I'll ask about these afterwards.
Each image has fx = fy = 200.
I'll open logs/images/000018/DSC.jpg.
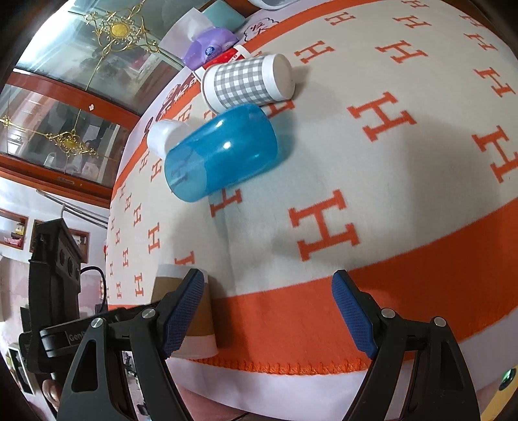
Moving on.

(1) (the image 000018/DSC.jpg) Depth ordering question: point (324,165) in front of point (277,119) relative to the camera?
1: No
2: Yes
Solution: 2
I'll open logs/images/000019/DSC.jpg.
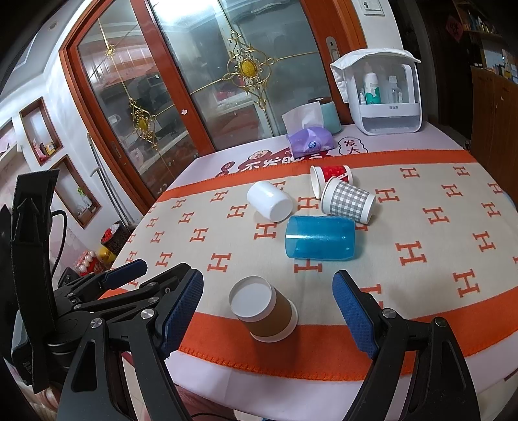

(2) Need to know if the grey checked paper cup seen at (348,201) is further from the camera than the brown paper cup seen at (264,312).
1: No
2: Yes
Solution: 2
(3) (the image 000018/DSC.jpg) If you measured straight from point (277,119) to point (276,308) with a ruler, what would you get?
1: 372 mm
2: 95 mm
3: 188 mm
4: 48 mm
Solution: 3
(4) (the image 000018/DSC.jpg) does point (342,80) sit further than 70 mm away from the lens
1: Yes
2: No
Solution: 1
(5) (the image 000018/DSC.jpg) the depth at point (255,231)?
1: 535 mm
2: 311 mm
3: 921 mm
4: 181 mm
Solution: 4
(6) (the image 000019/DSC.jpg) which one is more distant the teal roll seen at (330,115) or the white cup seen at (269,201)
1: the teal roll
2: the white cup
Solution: 1
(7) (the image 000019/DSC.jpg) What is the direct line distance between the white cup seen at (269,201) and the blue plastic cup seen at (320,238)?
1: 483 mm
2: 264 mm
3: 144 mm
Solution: 3
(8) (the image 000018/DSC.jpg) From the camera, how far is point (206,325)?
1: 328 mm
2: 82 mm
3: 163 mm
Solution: 3
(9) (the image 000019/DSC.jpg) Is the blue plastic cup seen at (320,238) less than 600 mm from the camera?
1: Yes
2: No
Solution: 1
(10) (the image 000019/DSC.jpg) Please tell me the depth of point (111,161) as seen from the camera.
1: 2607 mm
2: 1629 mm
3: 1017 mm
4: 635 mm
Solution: 3
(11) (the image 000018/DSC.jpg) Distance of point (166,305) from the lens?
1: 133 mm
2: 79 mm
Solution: 2
